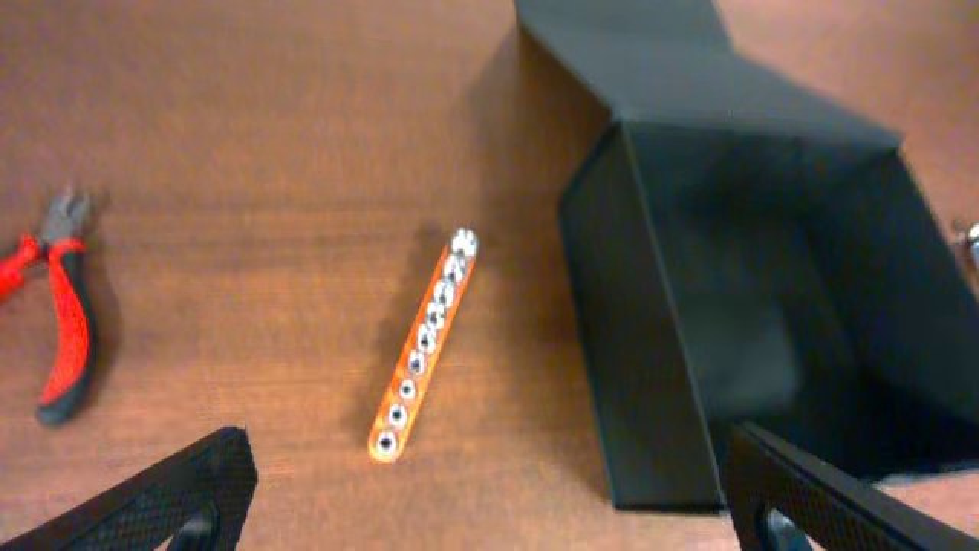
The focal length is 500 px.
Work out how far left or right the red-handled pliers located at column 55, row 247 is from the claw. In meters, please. That's 0.193m left.
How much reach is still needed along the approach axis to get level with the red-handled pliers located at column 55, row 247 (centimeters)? 13.1cm more.
